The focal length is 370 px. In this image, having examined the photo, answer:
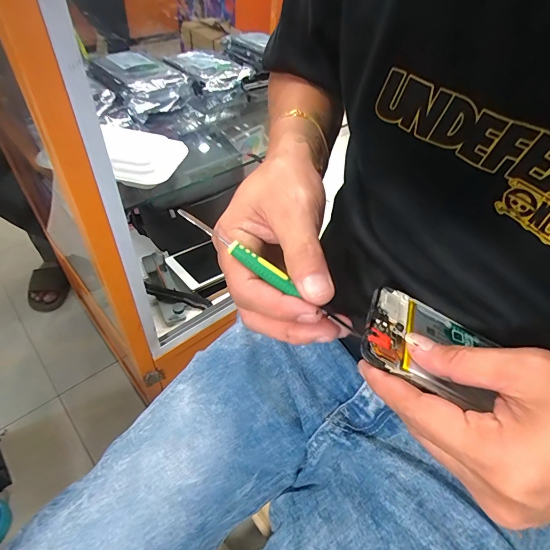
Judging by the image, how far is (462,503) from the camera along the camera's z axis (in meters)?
0.265

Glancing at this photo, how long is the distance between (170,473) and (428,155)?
31.4cm

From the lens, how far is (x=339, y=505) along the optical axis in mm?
295

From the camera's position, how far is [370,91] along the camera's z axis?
24.5 centimetres

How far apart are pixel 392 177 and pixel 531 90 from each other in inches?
3.73

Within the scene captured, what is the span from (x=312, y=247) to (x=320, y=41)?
0.224m

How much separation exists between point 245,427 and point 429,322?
7.22 inches

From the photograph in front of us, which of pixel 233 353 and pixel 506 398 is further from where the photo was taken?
pixel 233 353

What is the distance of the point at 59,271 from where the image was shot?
3.575 feet

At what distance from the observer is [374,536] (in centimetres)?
26.9

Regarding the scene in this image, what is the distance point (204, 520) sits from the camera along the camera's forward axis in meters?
0.307

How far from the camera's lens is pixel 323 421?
30.1 cm

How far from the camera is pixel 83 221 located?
2.054 feet

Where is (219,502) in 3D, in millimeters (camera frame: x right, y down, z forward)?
(-48, 195, 313)

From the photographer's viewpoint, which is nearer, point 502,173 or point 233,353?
point 502,173

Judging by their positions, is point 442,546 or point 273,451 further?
point 273,451

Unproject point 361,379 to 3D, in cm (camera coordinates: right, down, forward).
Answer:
(7.1, 8.6, 29.9)

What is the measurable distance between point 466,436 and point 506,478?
0.064 feet

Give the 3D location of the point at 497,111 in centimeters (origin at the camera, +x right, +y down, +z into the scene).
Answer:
(11.9, -8.8, 19.6)

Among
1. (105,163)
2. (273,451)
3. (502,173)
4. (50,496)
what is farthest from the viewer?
(50,496)

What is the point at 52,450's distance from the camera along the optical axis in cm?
81.2

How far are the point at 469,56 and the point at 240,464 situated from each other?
1.106 feet

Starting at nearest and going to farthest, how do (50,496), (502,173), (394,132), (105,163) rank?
(502,173), (394,132), (105,163), (50,496)
